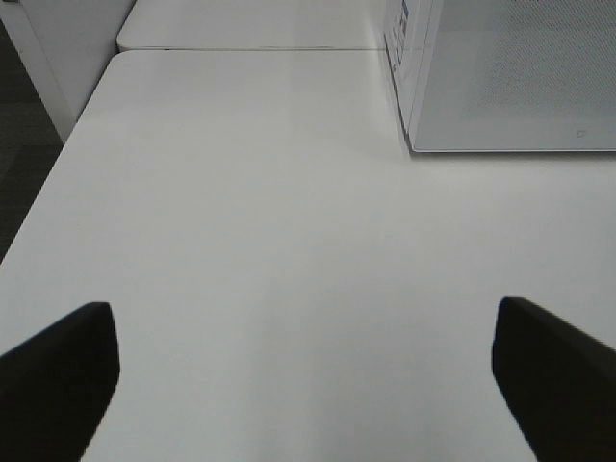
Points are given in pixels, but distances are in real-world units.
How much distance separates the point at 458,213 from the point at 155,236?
0.899 feet

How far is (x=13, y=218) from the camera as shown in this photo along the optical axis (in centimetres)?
150.9

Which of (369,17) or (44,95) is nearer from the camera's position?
(44,95)

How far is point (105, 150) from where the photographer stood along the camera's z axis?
0.50 meters

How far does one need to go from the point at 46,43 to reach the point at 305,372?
411mm

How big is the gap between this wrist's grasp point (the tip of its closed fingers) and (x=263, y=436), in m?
0.22

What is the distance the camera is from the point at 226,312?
0.37m

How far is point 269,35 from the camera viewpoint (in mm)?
661

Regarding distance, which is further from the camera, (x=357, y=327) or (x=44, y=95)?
(x=44, y=95)

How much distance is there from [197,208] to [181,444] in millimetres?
205

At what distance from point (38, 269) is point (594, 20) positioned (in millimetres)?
495

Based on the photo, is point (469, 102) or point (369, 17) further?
point (369, 17)

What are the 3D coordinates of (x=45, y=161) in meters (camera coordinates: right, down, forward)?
(-0.915, -0.173, 1.686)

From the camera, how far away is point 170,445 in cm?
30.5

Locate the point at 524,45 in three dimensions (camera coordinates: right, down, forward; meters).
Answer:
(0.182, -0.137, 0.399)

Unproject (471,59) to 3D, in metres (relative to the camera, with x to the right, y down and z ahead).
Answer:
(0.139, -0.127, 0.402)

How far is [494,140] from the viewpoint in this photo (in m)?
0.47

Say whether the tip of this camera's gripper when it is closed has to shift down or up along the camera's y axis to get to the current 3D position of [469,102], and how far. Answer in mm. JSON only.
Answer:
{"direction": "up", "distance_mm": 130}

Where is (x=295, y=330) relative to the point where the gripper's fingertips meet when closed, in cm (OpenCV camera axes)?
(-0.8, 5.9, 23.7)

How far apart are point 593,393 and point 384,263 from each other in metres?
0.32

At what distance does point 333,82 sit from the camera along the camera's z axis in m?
0.58

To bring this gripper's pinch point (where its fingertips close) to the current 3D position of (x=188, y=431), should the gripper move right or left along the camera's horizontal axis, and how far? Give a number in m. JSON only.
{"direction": "left", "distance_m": 0.076}

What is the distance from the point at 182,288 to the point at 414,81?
29.0 cm

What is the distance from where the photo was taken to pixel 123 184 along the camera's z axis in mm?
465

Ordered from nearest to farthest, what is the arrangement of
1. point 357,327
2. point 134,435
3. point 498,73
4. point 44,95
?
point 134,435 < point 357,327 < point 498,73 < point 44,95

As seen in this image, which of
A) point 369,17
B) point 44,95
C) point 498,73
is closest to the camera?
point 498,73

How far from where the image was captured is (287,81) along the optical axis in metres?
0.58
